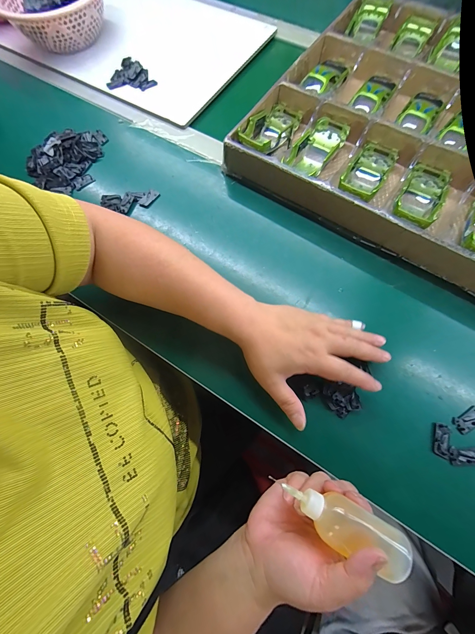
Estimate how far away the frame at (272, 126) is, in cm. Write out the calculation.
Endpoints: (247, 120), (291, 140)
True size ~ 7.6 cm
Size in pixels = sqrt((291 - 247)**2 + (140 - 120)**2) = 48 px
Focal length ~ 260 px
Depth = focal length * true size / size in pixels = 260 * 7.6 / 48 = 41.2 cm
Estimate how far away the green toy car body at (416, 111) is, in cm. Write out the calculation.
Endpoints: (430, 94), (410, 130)
True size ~ 6.3 cm
Size in pixels = sqrt((430 - 410)**2 + (130 - 94)**2) = 41 px
Depth = focal length * true size / size in pixels = 260 * 6.3 / 41 = 40.0 cm
